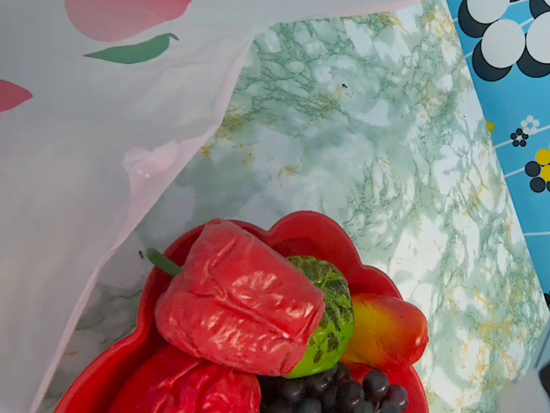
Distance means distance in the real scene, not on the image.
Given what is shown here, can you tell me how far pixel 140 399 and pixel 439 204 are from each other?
41.0 centimetres

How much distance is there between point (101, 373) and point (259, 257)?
0.08m

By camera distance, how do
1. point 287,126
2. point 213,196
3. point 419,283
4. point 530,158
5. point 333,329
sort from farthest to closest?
point 530,158
point 419,283
point 287,126
point 213,196
point 333,329

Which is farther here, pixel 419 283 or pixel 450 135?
pixel 450 135

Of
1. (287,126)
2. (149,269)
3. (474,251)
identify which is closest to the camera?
(149,269)

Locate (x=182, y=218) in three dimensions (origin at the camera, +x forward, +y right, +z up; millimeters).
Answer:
(289, -55, -6)

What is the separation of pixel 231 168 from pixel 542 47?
23.59 inches

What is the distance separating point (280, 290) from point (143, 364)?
7.0 centimetres

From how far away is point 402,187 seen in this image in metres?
0.45

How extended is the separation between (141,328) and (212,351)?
3.8cm

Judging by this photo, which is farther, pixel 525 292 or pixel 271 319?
pixel 525 292

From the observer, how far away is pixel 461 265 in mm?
499

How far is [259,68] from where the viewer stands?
357 millimetres

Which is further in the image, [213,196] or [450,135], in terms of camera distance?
[450,135]

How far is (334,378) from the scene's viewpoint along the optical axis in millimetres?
281

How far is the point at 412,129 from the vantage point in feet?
1.62

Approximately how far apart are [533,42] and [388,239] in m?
0.47

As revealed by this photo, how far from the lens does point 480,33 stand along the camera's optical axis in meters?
0.67

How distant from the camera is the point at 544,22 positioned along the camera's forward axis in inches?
23.42

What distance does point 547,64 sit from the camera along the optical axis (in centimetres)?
60.4

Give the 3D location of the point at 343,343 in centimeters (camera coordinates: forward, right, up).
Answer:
(25.3, 4.4, -7.8)

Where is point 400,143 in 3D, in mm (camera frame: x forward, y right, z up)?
(471, 152, 71)

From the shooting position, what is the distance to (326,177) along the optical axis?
1.243ft
